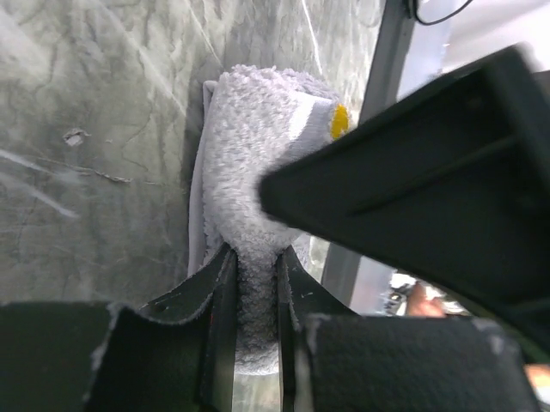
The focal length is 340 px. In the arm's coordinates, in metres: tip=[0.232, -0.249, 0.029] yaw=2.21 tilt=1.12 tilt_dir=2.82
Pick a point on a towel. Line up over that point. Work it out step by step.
Towel: pixel (268, 116)
Spot straight below the gripper: (260, 248)
Gap right in the image: about -0.011 m, after correcting for the viewing angle (in raw pixels, the point is right of the landing spot)
Gap up in the image: about 0.058 m
Image right, in the arm's axes = (cos(yaw), sin(yaw)) = (cos(2.21), sin(2.21)) = (-0.597, 0.803)
Image up, in the arm's axes = (-sin(yaw), cos(yaw)) = (-0.803, -0.597)
Move = gap right * image right + gap up * image up = -0.011 * (-0.597, 0.803) + 0.058 * (-0.803, -0.597) = (-0.040, -0.043) m
New position = tip + move = (0.232, -0.249) + (-0.040, -0.043) = (0.192, -0.292) m
Length of the move = sqrt((-0.040)^2 + (-0.043)^2) = 0.059 m
Lined up before the move (within 0.02 m)? 0.059 >= 0.02, so no
